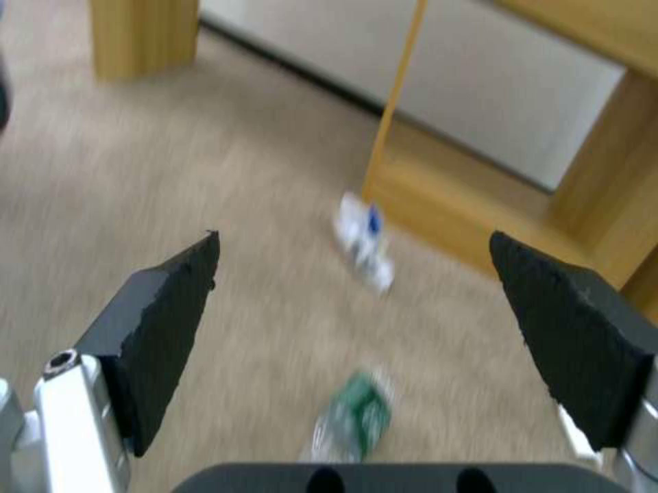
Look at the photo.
Prompt: Range to the spot at (602, 431)? A rough figure will do.
Response: 8 cm.

Prompt: Range to the spot at (528, 285)? A rough figure will do.
Response: 10 cm.

Prompt: Range to the spot at (636, 416)? A rough figure will do.
Response: 7 cm.

Prompt: Range to the spot at (631, 329)? A rough figure will do.
Response: 8 cm.

Prompt: Range to the spot at (604, 350)? A rough figure will do.
Response: 8 cm.

Prompt: Range to the spot at (582, 370)? A rough figure will do.
Response: 8 cm.

